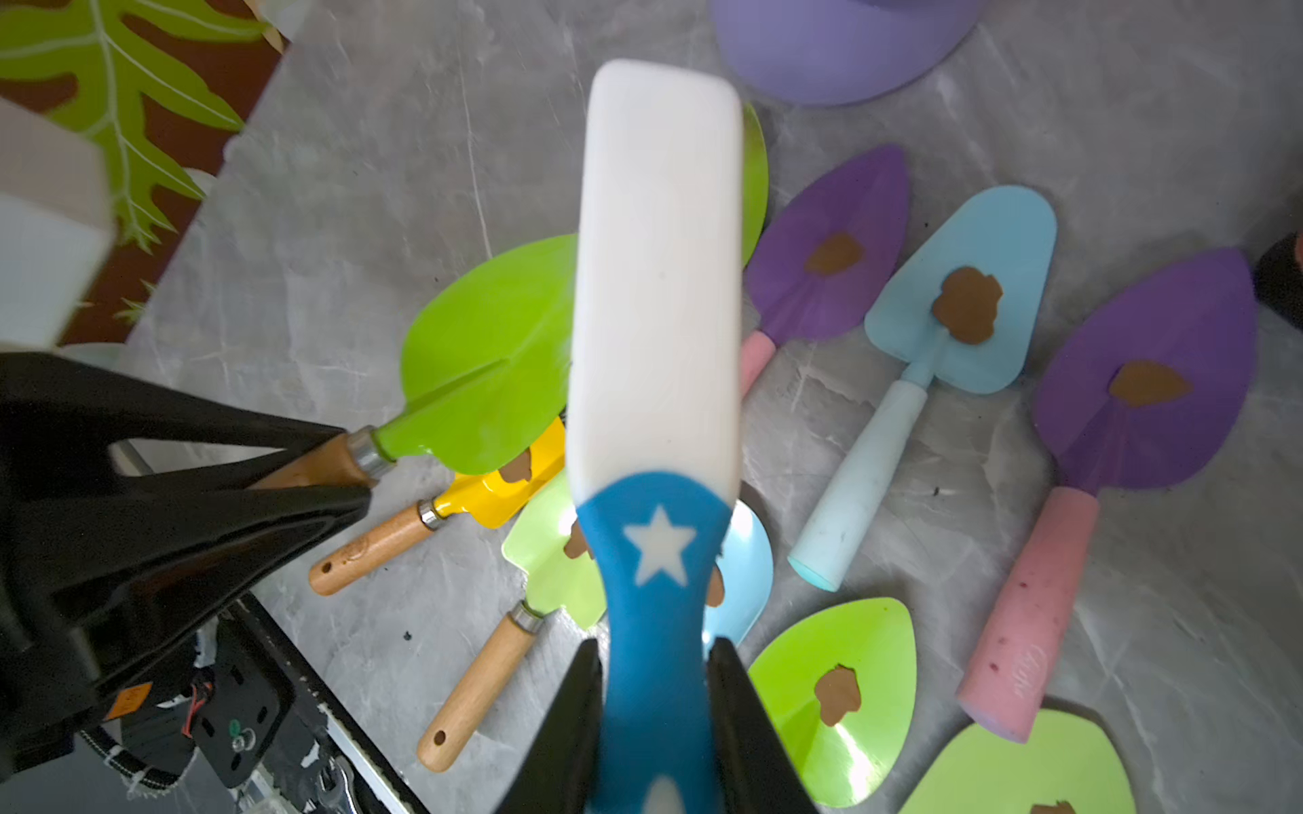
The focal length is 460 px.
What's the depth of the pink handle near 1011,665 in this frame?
The pink handle near 1011,665 appears at a camera distance of 18.3 cm.

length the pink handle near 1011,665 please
Measured end to end, the pink handle near 1011,665 is approximately 10.3 cm.

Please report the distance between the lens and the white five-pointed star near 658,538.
The scene depth at the white five-pointed star near 658,538 is 8.0 cm.

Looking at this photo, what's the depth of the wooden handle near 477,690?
From the viewpoint of this photo, the wooden handle near 477,690 is 25.3 cm away.

